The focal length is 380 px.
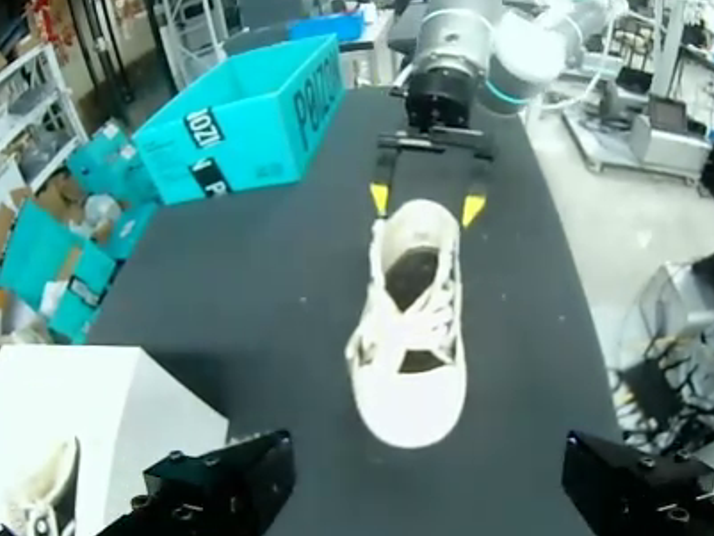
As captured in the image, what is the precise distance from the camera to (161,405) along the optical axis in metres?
0.25

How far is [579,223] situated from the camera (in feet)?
4.70

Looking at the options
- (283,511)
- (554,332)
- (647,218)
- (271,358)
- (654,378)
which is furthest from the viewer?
(647,218)

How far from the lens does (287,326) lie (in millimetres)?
408

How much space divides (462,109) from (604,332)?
1005 mm

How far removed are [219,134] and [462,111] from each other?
0.36 meters

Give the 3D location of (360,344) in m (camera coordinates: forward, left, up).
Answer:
(0.298, -0.002, -0.061)

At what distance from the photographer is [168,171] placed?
1.937 ft

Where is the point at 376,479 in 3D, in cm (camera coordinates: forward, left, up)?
(28.1, -1.1, -17.7)

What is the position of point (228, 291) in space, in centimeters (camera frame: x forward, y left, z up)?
(46.2, 16.5, -2.6)

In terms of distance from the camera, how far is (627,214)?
1.43 metres

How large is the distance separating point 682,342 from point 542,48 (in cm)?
92.1

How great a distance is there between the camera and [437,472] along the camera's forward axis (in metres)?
0.28

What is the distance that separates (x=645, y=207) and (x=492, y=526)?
185.8 cm

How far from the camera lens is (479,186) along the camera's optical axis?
0.39 m

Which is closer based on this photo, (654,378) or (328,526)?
(328,526)

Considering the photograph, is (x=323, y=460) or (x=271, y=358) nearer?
(x=323, y=460)

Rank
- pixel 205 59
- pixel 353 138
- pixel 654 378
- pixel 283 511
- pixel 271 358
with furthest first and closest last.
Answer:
1. pixel 205 59
2. pixel 654 378
3. pixel 353 138
4. pixel 271 358
5. pixel 283 511

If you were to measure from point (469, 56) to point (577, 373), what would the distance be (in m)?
0.36

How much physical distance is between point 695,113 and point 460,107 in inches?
93.39

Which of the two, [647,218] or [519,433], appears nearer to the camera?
[519,433]

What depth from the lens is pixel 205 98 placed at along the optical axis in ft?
2.42

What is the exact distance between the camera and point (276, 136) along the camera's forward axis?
53.1cm
